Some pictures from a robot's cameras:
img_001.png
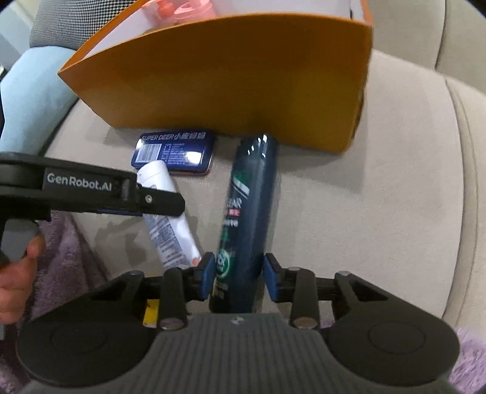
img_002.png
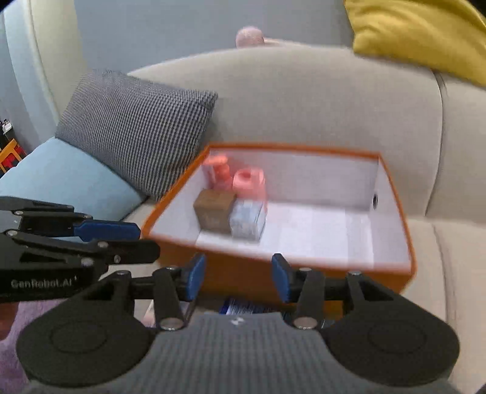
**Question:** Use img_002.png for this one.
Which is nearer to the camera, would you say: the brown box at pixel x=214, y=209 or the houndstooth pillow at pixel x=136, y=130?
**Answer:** The brown box

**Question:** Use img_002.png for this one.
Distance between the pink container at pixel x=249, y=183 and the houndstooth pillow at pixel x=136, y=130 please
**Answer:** Around 25.0 centimetres

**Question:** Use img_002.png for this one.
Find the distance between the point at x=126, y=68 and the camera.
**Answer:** Around 62.5 centimetres

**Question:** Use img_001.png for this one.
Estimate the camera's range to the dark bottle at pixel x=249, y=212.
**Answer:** Around 13.0 centimetres

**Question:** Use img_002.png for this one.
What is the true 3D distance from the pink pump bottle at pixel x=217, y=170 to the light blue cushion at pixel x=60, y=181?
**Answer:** Around 33.0 centimetres

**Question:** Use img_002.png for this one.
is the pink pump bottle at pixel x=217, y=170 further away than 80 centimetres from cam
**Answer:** Nope

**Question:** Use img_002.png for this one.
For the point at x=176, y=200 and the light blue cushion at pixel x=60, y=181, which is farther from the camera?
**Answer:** The light blue cushion at pixel x=60, y=181

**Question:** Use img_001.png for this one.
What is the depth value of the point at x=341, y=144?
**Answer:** Around 15.3 centimetres

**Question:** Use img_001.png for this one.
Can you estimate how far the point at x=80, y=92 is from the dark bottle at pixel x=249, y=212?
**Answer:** Around 22.0 centimetres

